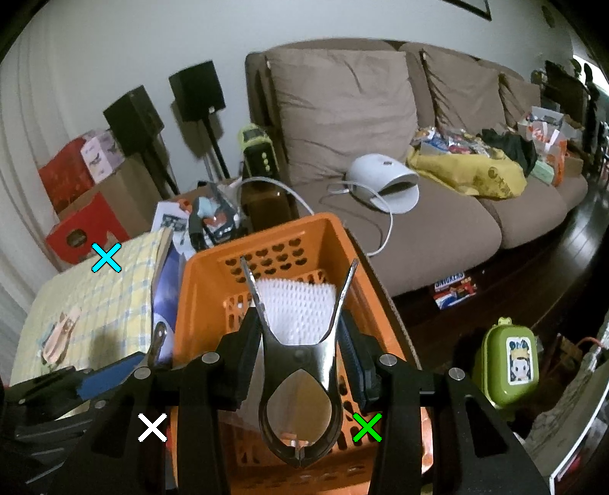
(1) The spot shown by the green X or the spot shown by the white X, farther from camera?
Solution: the spot shown by the green X
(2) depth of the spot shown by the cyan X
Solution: 0.349m
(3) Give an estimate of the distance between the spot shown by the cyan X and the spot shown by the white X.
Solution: 0.466m
